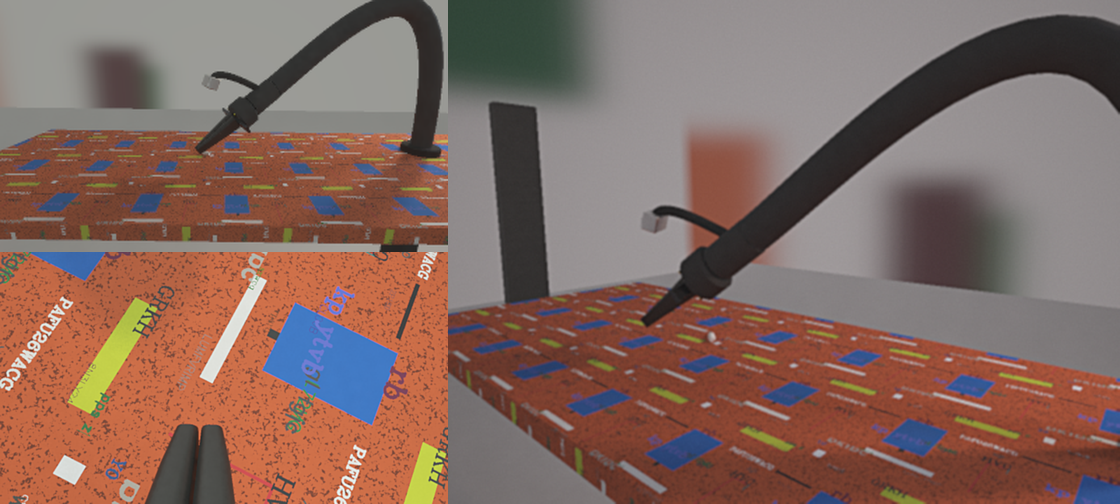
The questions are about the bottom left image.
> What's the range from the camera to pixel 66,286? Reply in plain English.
It's 200 mm away.
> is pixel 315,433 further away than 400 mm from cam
No
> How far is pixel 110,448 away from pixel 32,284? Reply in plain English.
Just about 88 mm.
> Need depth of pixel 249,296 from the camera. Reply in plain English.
The depth is 210 mm.
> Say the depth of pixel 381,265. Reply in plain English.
That's 227 mm.
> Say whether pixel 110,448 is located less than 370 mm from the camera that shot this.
Yes
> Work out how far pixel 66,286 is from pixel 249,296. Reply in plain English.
Best guess: 89 mm.
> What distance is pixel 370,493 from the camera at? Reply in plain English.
It's about 186 mm away.
